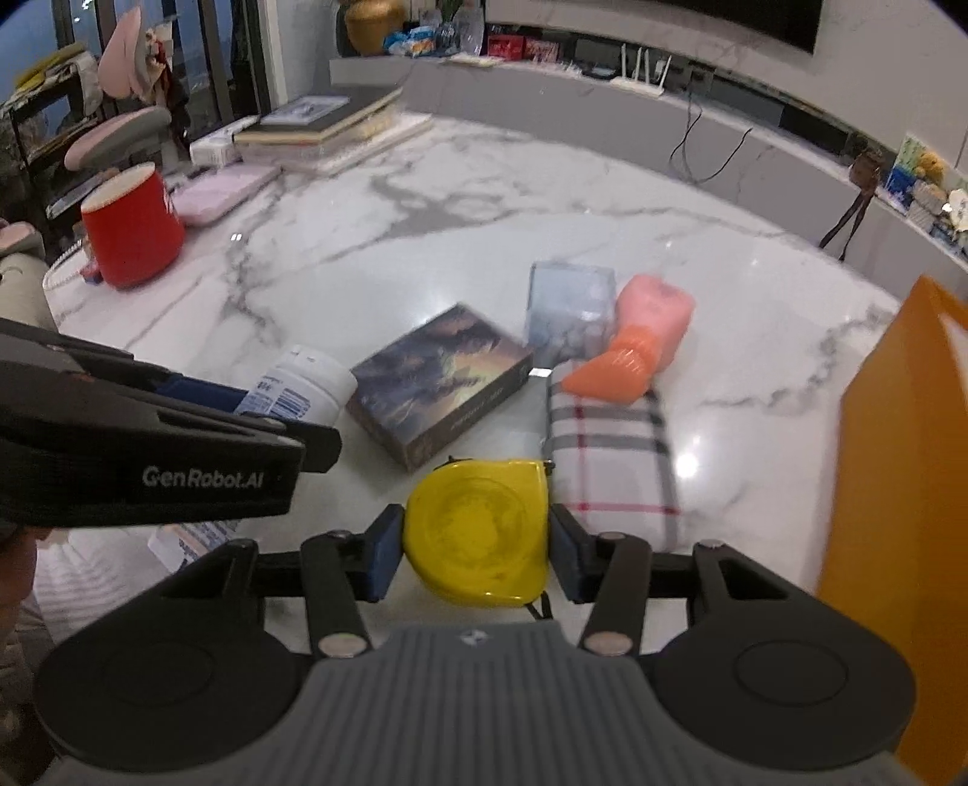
Comparing how far the yellow tape measure near (x=478, y=532) and the dark picture box near (x=436, y=387) are from the camera, the farther is the dark picture box.
The real-world distance between the plaid pouch near (x=611, y=460) and the yellow tape measure near (x=478, y=532) is approximately 83 mm.
The z-distance from the camera to the pink-and-orange brush near (x=636, y=345) is 188 mm.
Between the red cup near (x=130, y=230) and the pink case near (x=218, y=194), the one that comes first in depth is the red cup.
The plaid pouch near (x=611, y=460) has a depth from the camera of 175 mm.
From one end to the other, the dark picture box near (x=436, y=387) is roughly 84 mm.
